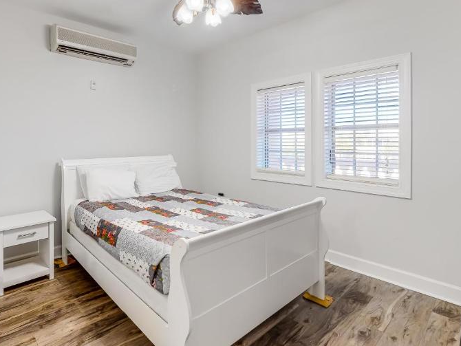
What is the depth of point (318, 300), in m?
2.262
